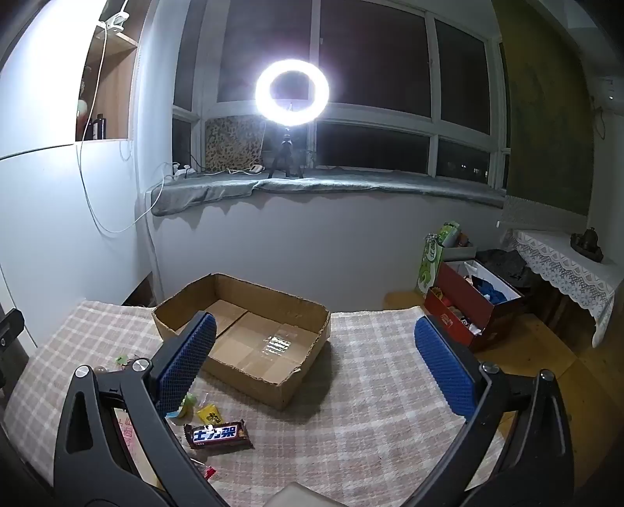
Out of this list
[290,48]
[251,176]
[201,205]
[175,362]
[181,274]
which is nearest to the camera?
[175,362]

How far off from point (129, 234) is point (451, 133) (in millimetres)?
2040

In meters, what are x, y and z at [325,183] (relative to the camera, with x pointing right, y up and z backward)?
(0.038, 0.211, -0.786)

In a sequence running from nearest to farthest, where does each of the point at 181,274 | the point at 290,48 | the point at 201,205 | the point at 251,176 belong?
1. the point at 201,205
2. the point at 181,274
3. the point at 251,176
4. the point at 290,48

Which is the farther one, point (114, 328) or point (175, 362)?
point (114, 328)

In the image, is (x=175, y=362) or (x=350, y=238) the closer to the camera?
(x=175, y=362)

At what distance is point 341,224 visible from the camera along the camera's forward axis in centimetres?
83.8

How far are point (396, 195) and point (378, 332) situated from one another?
0.570 meters

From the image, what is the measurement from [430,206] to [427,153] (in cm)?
94.6

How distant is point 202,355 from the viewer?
87 millimetres

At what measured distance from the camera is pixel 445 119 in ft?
4.678

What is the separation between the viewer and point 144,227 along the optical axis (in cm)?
74.2

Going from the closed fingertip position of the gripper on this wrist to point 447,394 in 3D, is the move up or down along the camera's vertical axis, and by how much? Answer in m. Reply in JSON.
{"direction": "down", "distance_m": 0.021}

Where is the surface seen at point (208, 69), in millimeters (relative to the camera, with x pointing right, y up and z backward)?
(-680, 1148, -1130)

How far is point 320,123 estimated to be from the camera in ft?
4.581

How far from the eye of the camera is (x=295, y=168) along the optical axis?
94.9cm

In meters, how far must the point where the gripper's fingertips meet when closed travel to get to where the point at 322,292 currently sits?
0.812

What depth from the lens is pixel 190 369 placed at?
75 mm

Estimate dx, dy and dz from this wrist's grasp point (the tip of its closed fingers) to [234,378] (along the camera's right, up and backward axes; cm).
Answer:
(-10.1, -12.8, -12.8)

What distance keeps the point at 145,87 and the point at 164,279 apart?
77.9 cm

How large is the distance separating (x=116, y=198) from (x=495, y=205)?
4.996 ft

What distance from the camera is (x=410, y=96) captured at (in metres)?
1.363

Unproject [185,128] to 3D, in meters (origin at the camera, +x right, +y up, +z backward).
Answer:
(-0.780, 0.716, -1.186)

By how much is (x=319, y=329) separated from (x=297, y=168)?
0.724 meters

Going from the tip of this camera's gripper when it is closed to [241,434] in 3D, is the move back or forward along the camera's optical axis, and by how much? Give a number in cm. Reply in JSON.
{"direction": "forward", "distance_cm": 7.0}

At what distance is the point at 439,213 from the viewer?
2.824ft

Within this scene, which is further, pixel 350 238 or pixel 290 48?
pixel 290 48
